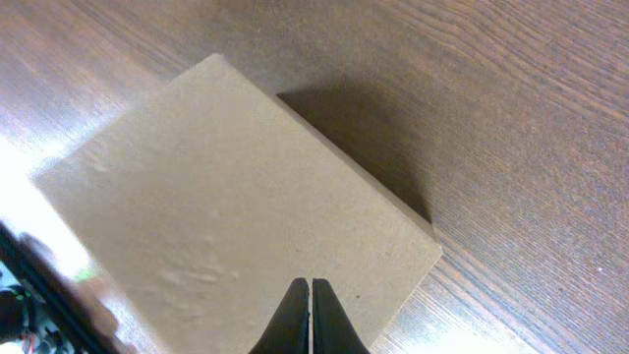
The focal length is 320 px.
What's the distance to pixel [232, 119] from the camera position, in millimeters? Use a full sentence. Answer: In this image, the depth of pixel [232, 119] is roughly 199 millimeters.
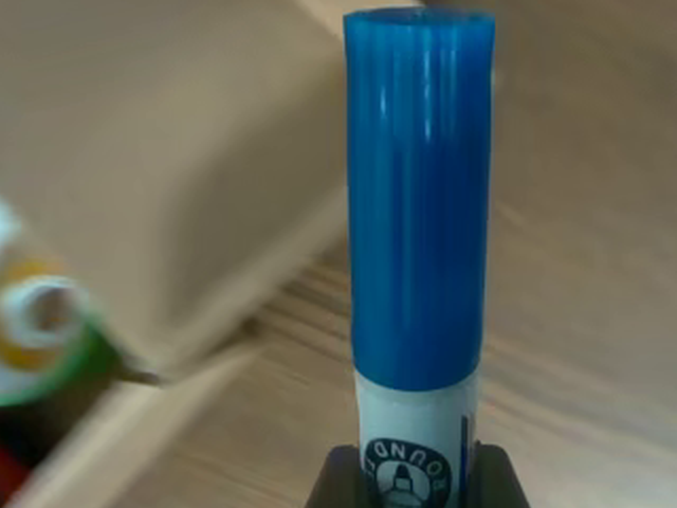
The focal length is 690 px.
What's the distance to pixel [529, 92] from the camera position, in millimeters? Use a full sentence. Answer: In this image, the depth of pixel [529, 92] is roughly 284 millimeters.
